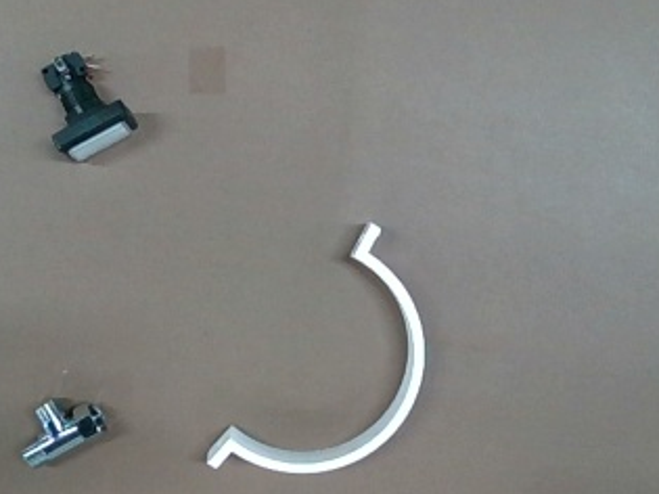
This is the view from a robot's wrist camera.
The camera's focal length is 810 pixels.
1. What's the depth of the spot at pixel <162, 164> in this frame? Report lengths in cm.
Approx. 53.5 centimetres
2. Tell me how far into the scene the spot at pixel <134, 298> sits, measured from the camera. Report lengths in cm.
Approx. 53.6 centimetres
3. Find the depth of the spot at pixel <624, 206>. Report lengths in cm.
Approx. 56.5 centimetres
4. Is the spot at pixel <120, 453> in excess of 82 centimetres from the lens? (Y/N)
N
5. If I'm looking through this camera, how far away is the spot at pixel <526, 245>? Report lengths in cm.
Approx. 55.9 centimetres
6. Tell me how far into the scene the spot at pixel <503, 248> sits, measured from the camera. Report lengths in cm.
Approx. 55.8 centimetres
